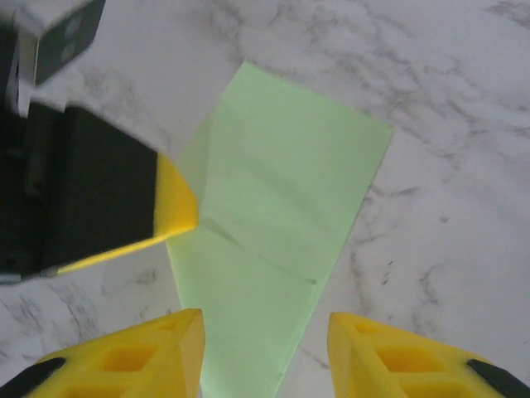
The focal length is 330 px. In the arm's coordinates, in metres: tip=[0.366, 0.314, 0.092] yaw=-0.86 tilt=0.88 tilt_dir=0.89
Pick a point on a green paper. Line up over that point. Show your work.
Green paper: at (280, 163)
Going straight down, the gripper lands at: (300, 338)
Gap right in the picture ≈ -0.008 m
Gap up in the picture ≈ 0.098 m
Picture right, in the arm's axes = (cos(yaw), sin(yaw)) = (cos(-0.86), sin(-0.86)) = (0.652, -0.758)
Picture up, in the arm's axes = (-sin(yaw), cos(yaw)) = (0.758, 0.652)
Move = gap right × picture right + gap up × picture up = -0.008 × (0.652, -0.758) + 0.098 × (0.758, 0.652) = (0.069, 0.070) m
Target = tip + move = (0.366, 0.314) + (0.069, 0.070) = (0.435, 0.384) m
Length of the move = √(0.069² + 0.070²) = 0.098 m
Lined up before moving (within 0.02 m)? 0.098 ≥ 0.02, so no
